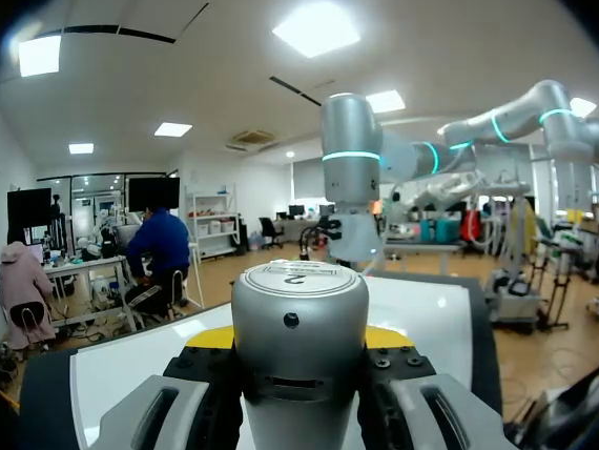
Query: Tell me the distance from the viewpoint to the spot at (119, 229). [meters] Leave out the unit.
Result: 1.600
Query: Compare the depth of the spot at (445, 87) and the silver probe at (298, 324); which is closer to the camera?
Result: silver probe at (298, 324)
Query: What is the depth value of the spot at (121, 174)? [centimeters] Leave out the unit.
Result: 429.3
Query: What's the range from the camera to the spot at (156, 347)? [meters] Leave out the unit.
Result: 0.330
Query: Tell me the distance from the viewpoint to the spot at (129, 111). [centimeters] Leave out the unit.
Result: 225.4
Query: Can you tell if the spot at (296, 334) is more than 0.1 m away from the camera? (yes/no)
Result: No.
